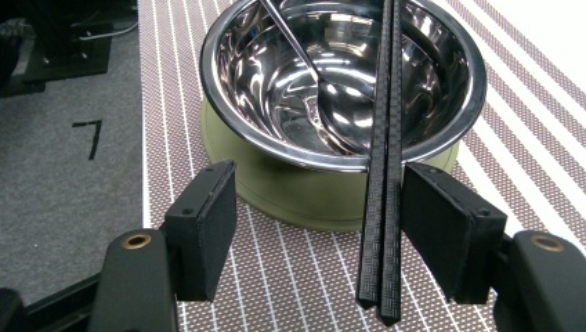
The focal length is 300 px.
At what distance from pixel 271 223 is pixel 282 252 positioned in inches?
0.63

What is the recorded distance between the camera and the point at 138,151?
0.98m

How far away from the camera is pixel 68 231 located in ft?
2.76

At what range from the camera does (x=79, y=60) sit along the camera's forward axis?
117.5 cm

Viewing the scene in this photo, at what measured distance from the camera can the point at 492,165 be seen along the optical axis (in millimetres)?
175

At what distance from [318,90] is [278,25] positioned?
44 millimetres

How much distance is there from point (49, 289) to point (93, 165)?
371 millimetres

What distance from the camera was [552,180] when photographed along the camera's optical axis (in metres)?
0.17

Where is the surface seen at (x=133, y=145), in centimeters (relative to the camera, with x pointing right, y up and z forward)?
(-52.8, 6.7, 98.6)

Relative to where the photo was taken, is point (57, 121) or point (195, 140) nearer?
point (195, 140)

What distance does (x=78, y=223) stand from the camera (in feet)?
2.80

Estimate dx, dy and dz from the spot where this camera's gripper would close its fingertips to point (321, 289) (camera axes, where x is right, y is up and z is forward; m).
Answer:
(0.004, -0.050, 0.026)

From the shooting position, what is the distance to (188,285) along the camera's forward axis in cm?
7.2

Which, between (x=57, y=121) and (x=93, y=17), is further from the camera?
(x=93, y=17)

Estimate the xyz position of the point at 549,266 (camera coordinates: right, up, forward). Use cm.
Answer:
(4.9, -1.9, 5.7)

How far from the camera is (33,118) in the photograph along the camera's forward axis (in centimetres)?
104.8

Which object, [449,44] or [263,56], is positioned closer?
[449,44]

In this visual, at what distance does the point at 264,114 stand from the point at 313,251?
83 millimetres

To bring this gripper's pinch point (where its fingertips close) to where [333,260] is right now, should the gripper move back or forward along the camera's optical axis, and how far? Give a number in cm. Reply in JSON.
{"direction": "forward", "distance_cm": 3.3}

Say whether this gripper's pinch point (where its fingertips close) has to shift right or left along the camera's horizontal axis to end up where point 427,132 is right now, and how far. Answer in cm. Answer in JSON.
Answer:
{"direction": "right", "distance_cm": 5.4}

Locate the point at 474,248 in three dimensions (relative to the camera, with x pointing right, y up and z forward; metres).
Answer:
(0.041, -0.018, 0.067)

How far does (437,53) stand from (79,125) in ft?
3.93

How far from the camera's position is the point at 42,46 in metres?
1.21

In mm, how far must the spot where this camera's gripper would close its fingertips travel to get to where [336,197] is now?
45

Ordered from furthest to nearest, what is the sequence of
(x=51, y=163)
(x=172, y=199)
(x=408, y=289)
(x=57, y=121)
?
1. (x=57, y=121)
2. (x=51, y=163)
3. (x=172, y=199)
4. (x=408, y=289)

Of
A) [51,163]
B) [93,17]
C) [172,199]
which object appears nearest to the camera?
[172,199]

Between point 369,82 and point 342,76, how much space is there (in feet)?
0.06
